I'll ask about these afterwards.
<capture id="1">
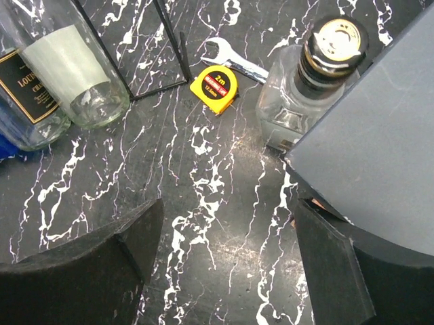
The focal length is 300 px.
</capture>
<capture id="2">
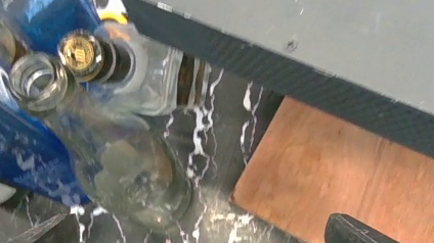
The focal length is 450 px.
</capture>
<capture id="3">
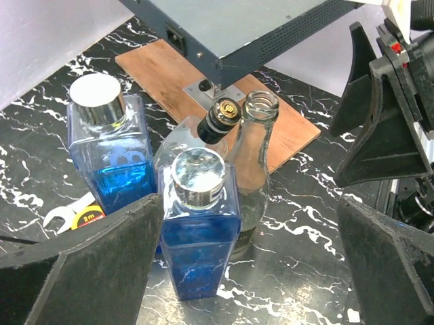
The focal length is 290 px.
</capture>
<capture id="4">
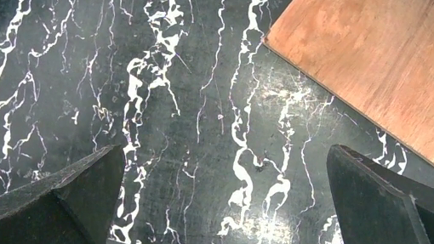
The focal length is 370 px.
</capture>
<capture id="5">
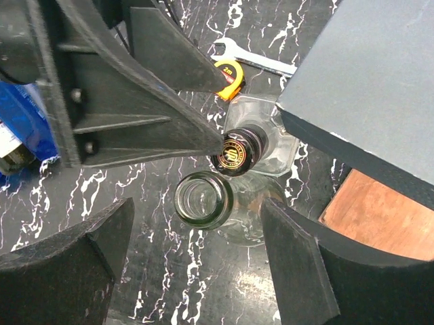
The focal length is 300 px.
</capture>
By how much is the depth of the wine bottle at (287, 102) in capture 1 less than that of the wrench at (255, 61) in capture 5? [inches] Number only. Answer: 9.8
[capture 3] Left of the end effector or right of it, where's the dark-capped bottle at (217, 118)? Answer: left
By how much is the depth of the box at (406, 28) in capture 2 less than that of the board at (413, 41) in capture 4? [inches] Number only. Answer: 7.2
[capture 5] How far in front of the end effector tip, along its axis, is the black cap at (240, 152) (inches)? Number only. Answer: 1.5
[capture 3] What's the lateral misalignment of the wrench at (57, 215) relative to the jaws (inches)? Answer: left 11.9
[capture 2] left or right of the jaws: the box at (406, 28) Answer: right
